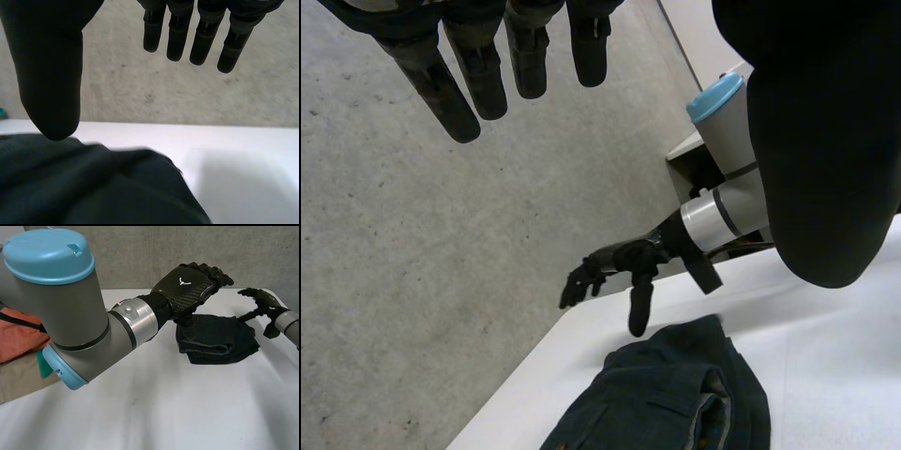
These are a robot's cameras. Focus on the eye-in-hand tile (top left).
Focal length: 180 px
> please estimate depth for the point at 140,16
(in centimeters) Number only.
45.7
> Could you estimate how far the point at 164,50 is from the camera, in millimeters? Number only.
468
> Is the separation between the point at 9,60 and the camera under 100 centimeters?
Yep
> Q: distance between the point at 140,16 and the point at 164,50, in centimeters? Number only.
10.4
